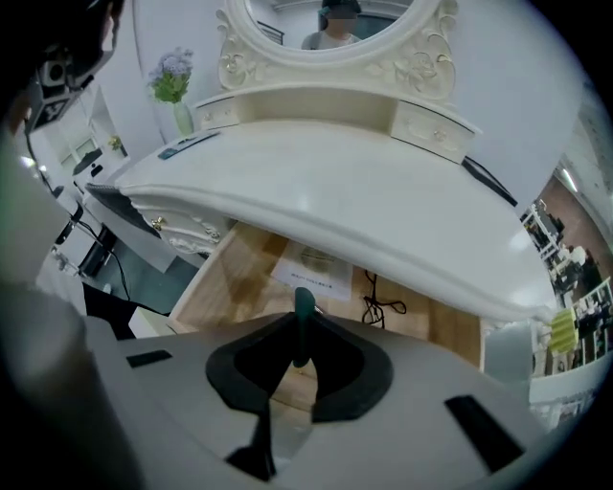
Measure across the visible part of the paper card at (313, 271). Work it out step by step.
True span ≈ 11.0 cm
Edge pixels: (279, 259), (351, 285)
Apparent span = √((351 - 279)² + (285 - 259)²) = 77 px
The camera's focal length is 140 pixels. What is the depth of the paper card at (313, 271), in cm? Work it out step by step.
Depth = focal length · true span / apparent span = 140 · 11.0 / 77 = 20.0 cm
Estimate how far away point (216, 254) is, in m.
0.13
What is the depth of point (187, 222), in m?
0.20
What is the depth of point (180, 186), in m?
0.12
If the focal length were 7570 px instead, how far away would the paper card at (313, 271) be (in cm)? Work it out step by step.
Depth = focal length · true span / apparent span = 7570 · 11.0 / 77 = 1081.4 cm
